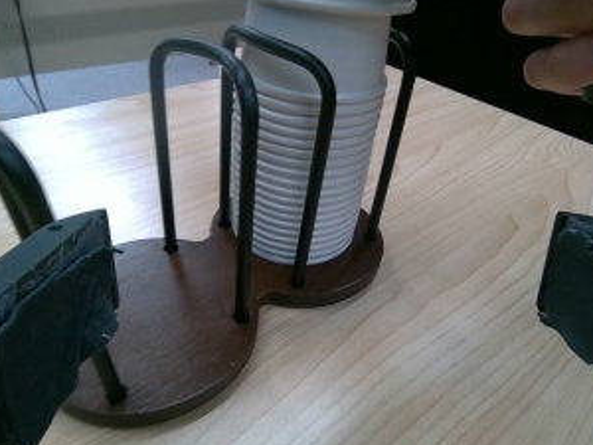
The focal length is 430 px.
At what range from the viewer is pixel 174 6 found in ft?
4.753

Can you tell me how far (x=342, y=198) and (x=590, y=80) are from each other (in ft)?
0.370

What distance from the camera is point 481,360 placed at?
217 mm

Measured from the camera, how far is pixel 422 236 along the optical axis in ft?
0.964

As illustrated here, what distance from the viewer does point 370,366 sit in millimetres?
208

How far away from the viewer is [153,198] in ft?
0.980

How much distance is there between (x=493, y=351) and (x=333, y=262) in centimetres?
9.4

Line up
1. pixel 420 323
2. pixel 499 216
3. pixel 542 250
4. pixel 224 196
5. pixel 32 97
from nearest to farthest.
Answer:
pixel 420 323 → pixel 224 196 → pixel 542 250 → pixel 499 216 → pixel 32 97

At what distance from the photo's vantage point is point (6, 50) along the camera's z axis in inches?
47.38

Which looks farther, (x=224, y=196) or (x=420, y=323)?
(x=224, y=196)

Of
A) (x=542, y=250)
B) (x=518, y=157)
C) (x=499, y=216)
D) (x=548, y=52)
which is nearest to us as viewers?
(x=548, y=52)

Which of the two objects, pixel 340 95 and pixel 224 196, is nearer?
pixel 340 95

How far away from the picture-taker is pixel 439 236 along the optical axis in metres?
0.296

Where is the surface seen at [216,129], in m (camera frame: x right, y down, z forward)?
(-0.074, -0.086, 0.393)

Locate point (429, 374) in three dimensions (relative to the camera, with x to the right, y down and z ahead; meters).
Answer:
(0.064, 0.073, 0.207)

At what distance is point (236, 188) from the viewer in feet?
0.757

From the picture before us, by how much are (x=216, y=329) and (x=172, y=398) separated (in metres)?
0.038

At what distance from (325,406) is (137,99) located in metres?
0.361

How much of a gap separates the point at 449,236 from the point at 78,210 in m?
0.251

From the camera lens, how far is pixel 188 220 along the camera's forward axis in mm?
284

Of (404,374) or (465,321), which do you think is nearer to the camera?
(404,374)

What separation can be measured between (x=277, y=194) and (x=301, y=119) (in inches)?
1.72

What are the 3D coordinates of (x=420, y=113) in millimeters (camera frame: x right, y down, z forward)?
(134, -119, 470)
